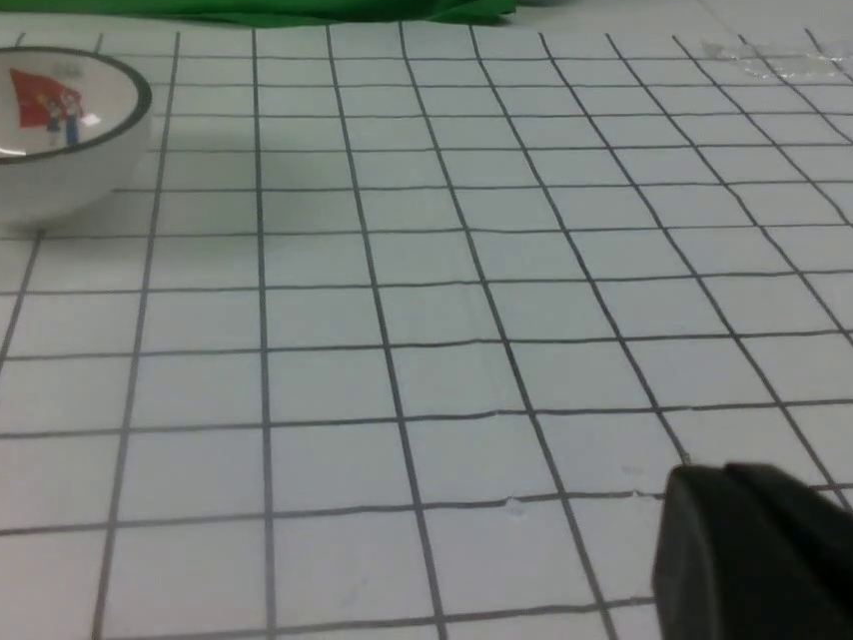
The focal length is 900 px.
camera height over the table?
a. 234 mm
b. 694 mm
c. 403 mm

a.

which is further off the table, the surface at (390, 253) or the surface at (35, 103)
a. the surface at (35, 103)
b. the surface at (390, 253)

a.

